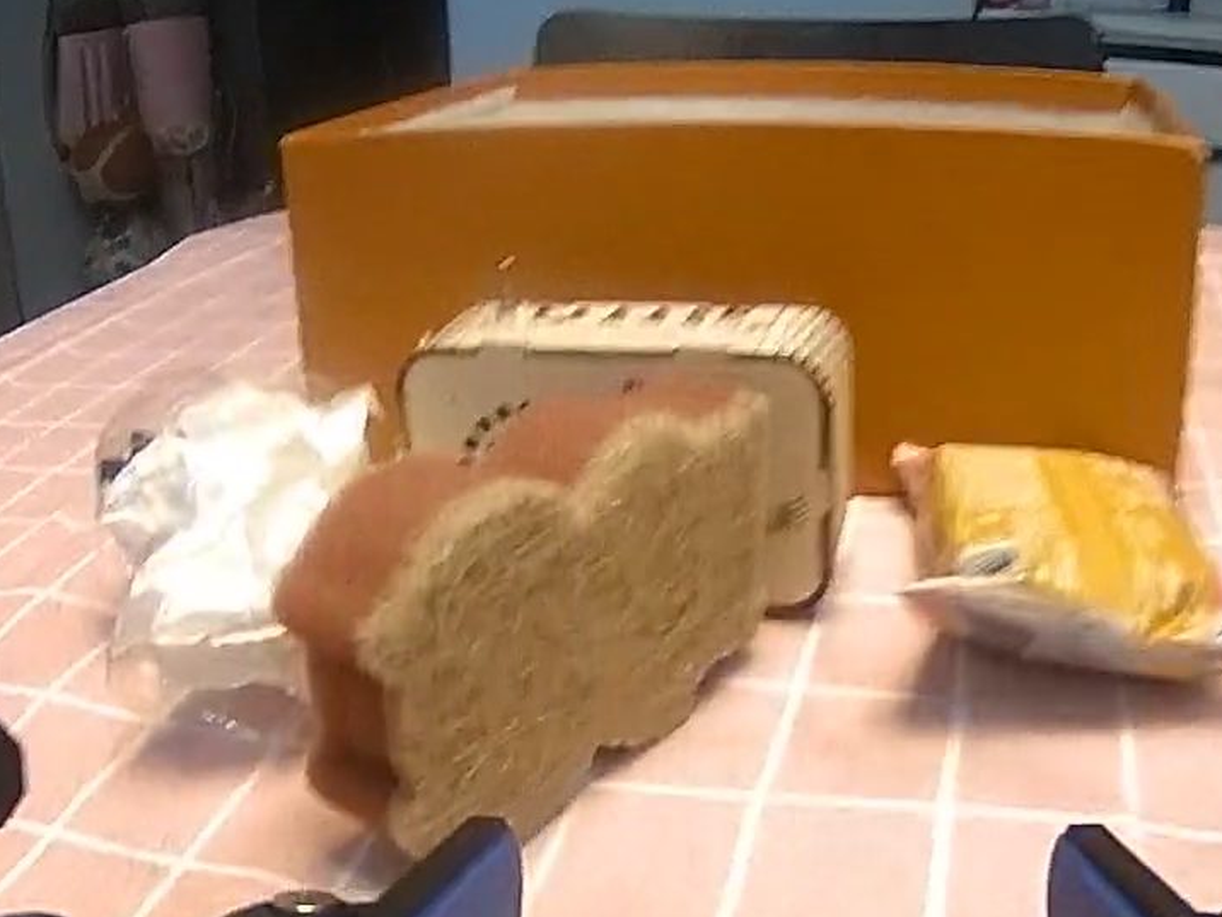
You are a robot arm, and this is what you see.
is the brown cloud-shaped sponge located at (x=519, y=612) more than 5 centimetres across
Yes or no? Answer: yes
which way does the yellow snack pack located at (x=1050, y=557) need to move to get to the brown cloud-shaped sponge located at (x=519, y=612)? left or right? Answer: left
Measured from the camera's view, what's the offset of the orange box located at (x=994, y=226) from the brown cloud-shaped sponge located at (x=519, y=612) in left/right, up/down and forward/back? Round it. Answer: 11 centimetres to the right / 11 centimetres up / 13 centimetres forward
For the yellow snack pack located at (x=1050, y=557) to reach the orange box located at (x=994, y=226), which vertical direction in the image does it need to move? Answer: up
